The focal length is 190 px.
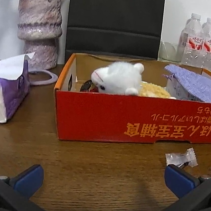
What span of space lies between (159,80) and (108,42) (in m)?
0.172

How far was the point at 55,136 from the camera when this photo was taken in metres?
0.256

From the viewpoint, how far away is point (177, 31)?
0.593 metres

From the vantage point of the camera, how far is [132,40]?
497mm

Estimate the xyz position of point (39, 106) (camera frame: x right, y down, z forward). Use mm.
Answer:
(-119, 1, 331)

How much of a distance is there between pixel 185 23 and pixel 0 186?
68.2 cm

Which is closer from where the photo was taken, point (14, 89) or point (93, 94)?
point (93, 94)

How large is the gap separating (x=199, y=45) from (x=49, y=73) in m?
0.476

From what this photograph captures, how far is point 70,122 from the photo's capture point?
0.234 metres

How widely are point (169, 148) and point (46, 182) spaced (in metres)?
0.168

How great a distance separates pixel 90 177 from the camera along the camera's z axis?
19.4 cm

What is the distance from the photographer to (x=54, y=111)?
1.052 feet

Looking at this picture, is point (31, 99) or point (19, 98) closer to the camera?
point (19, 98)

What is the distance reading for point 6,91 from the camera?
25.7 centimetres

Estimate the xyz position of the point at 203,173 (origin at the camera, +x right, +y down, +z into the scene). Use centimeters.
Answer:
(12.4, 8.4, 20.8)

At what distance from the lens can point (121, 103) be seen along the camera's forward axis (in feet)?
0.729

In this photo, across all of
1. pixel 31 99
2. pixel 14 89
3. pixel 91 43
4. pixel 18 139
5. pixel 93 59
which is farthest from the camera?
pixel 91 43
